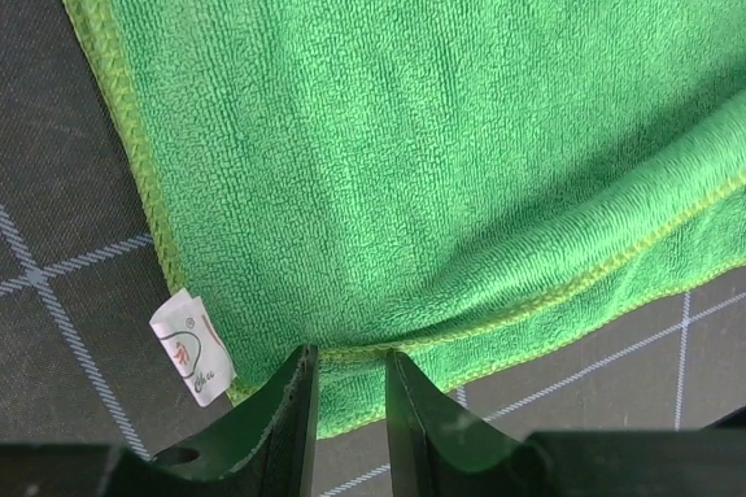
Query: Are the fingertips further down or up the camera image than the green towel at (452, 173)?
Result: Down
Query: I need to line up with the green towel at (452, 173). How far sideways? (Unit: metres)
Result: Right by 0.029 m
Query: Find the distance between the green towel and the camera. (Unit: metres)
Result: 0.146 m
